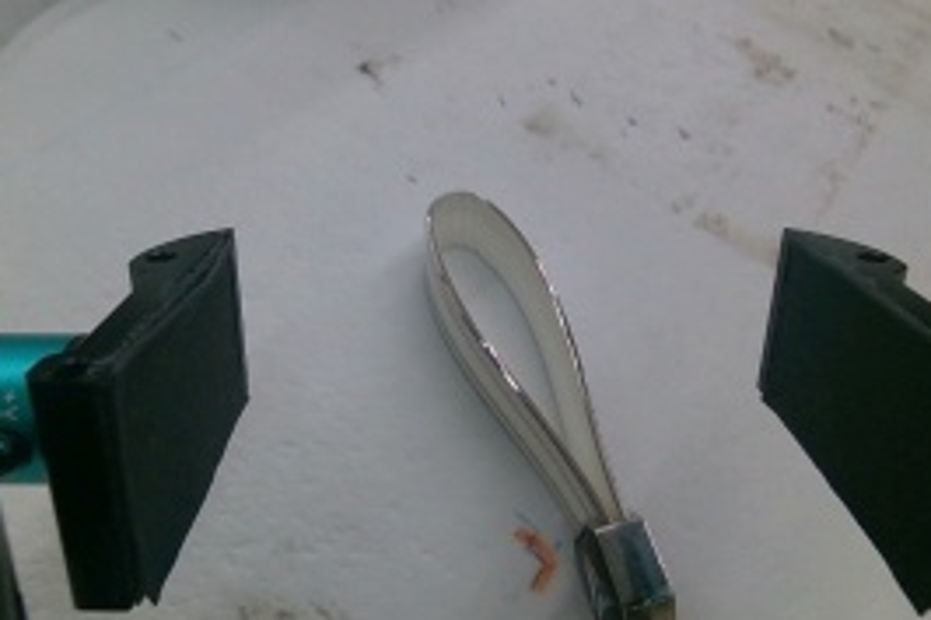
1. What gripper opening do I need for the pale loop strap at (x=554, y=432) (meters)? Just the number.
0.021
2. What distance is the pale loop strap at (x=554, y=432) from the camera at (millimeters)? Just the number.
134
